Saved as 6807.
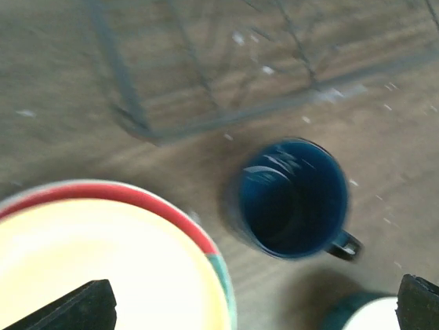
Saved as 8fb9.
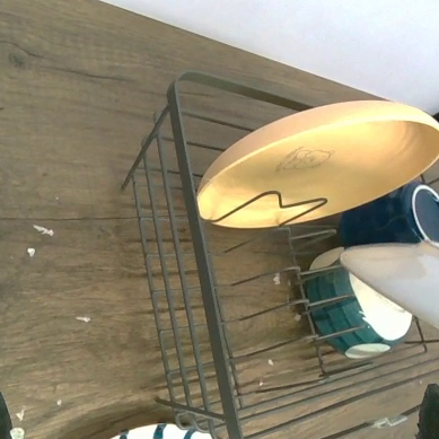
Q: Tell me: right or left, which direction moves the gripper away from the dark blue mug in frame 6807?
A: left
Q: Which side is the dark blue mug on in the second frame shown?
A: right
